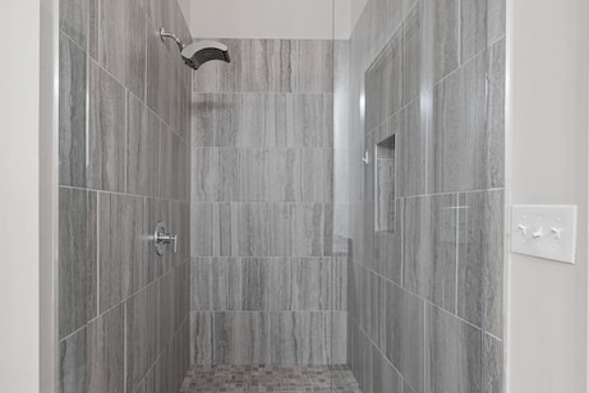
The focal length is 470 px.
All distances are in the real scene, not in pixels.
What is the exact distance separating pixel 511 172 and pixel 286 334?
1.22 meters

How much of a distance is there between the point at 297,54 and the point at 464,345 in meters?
1.36

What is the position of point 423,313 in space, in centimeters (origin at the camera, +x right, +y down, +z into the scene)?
(35, 32, 130)

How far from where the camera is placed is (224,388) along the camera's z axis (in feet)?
5.99

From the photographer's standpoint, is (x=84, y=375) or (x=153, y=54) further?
(x=153, y=54)

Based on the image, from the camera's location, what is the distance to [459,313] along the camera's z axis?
1190 mm

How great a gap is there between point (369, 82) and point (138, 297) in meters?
0.99

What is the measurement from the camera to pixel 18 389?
3.03 ft

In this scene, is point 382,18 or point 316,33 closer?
point 382,18

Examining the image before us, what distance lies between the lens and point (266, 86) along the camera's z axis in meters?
2.04

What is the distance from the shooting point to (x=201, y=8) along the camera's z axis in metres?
2.14

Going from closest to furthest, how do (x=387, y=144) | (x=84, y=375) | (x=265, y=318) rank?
(x=84, y=375) → (x=387, y=144) → (x=265, y=318)

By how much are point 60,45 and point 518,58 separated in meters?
0.97

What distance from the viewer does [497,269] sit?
1063 mm

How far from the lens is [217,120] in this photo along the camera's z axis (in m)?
2.01

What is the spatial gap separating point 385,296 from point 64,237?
91 centimetres

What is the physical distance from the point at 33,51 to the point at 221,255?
121 centimetres

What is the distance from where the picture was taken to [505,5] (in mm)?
1051

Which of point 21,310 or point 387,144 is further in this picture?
point 387,144

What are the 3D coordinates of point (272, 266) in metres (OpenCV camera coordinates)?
(-0.10, 0.30, 2.05)

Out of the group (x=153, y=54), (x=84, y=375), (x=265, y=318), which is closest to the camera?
(x=84, y=375)

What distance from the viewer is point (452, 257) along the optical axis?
1.23 metres

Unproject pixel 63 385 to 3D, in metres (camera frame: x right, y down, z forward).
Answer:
(-0.52, 0.43, 1.02)
